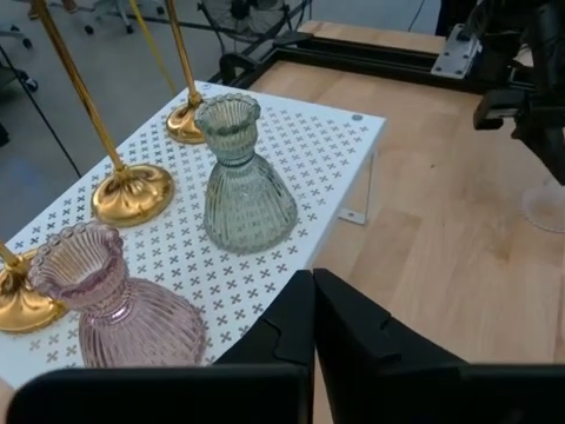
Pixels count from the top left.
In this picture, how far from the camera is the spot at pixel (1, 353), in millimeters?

222

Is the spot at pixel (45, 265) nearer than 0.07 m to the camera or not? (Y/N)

N.

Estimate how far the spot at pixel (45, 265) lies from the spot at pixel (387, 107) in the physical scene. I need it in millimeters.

544

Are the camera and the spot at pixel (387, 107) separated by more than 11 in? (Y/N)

Y.

